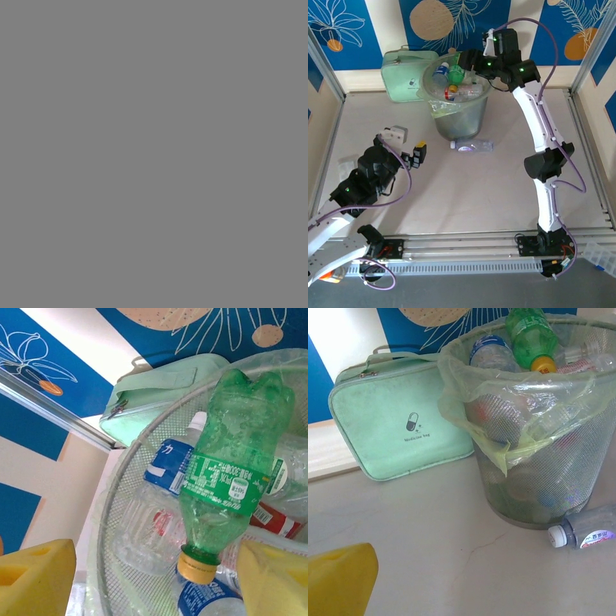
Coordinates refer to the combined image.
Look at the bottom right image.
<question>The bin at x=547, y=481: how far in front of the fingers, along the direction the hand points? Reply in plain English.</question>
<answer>9.7 inches.</answer>
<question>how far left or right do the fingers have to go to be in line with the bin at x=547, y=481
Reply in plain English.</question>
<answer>Approximately 2.8 inches to the right.</answer>
